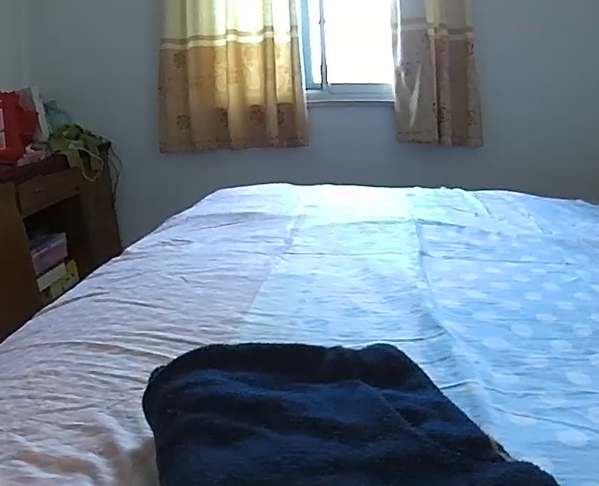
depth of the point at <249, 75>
Around 227.5 centimetres.
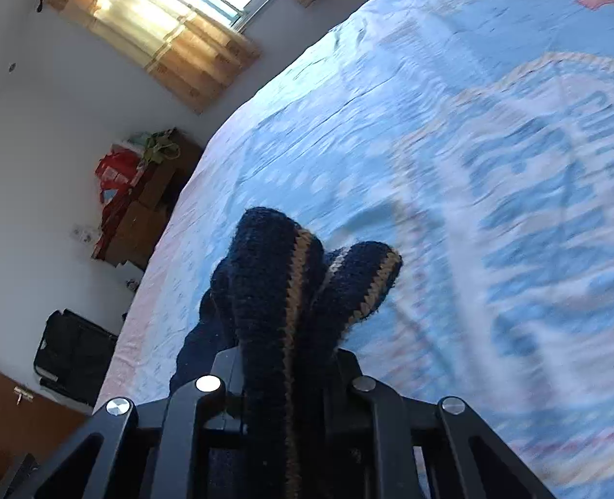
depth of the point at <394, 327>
Around 19.3 centimetres.
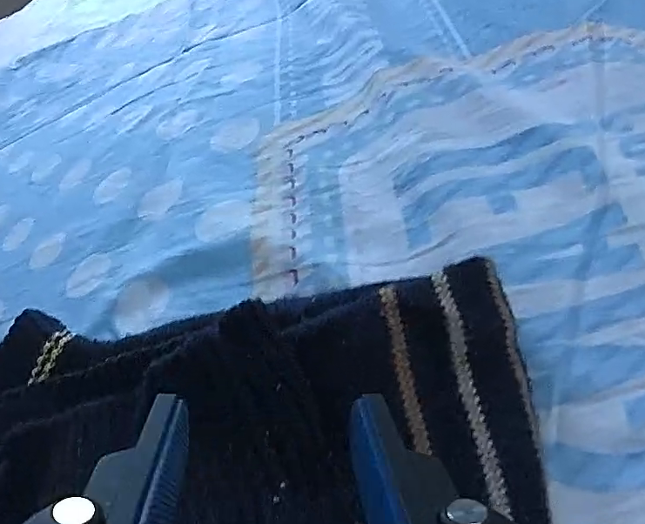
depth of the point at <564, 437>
Around 15.5 centimetres.
